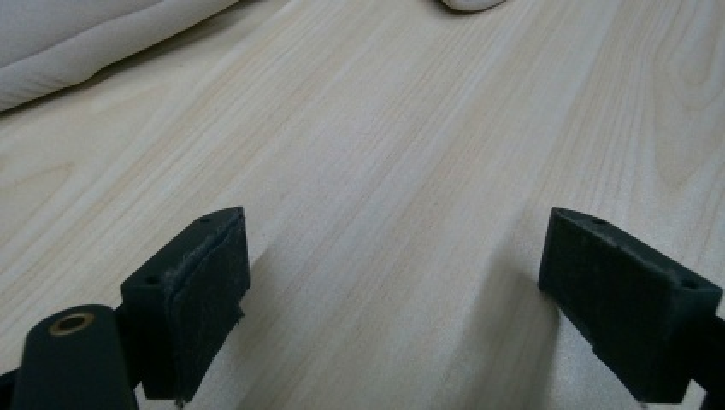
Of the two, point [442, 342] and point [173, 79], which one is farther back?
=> point [173, 79]
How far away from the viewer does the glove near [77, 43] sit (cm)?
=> 12.9
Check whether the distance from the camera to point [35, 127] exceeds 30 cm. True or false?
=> False.
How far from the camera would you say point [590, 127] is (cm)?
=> 13.2
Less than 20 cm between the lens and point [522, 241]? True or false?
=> True.
